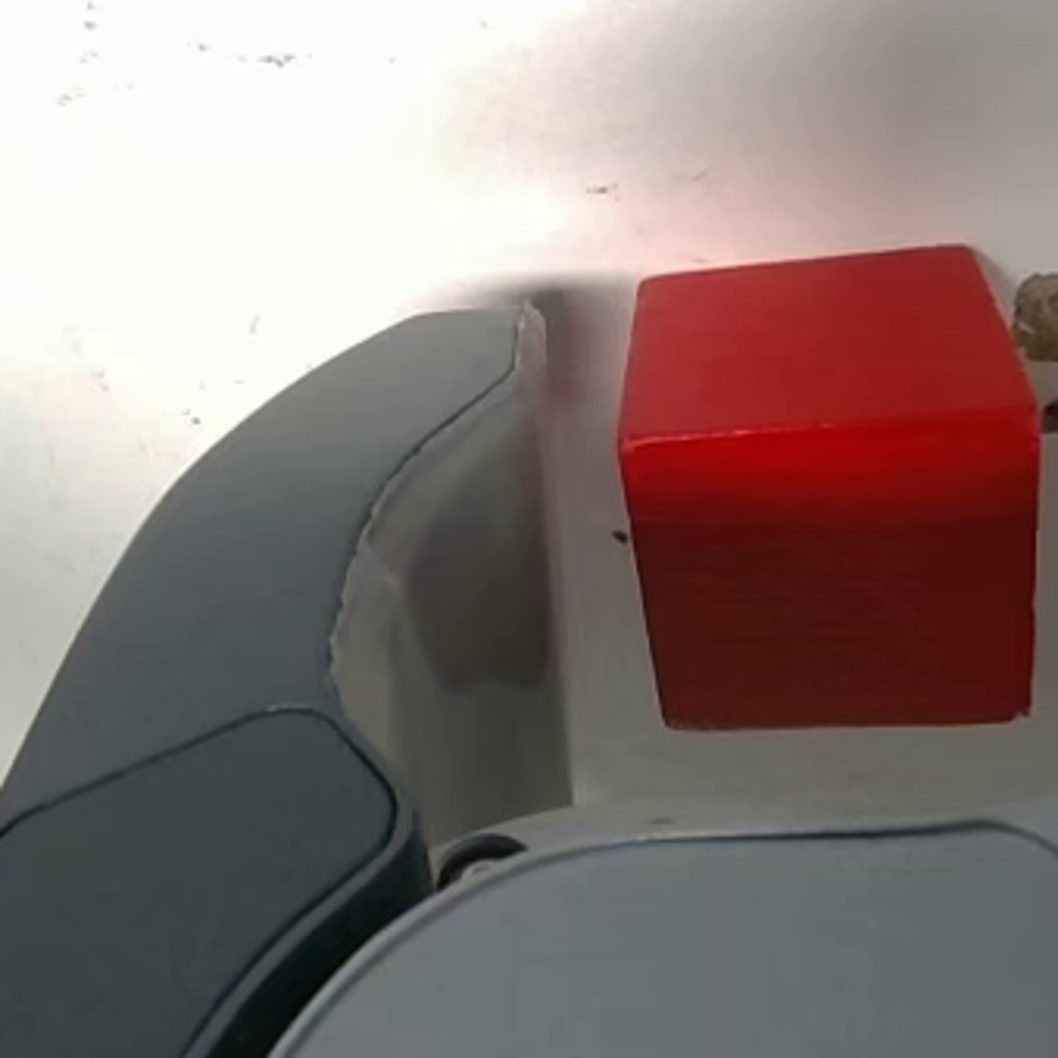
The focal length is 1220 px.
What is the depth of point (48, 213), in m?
0.161
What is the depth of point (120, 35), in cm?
14.7
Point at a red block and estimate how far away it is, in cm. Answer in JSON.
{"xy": [831, 432], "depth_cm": 11.8}
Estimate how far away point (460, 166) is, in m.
0.150
